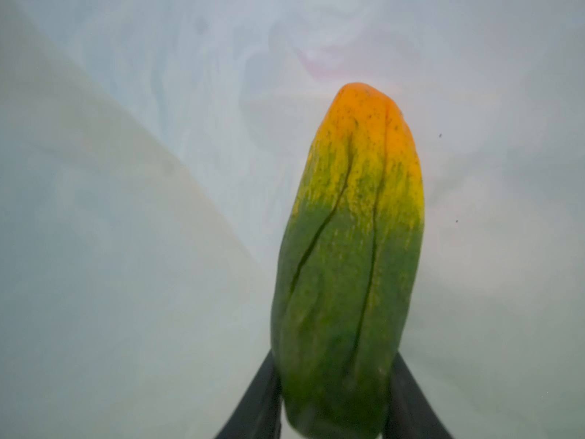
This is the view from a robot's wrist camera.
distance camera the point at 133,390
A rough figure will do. 0.23 m
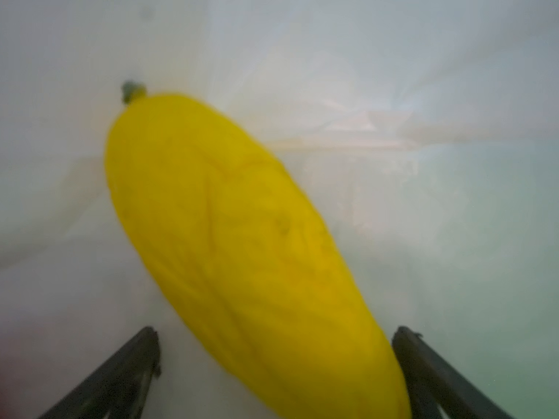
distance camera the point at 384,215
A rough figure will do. 0.14 m
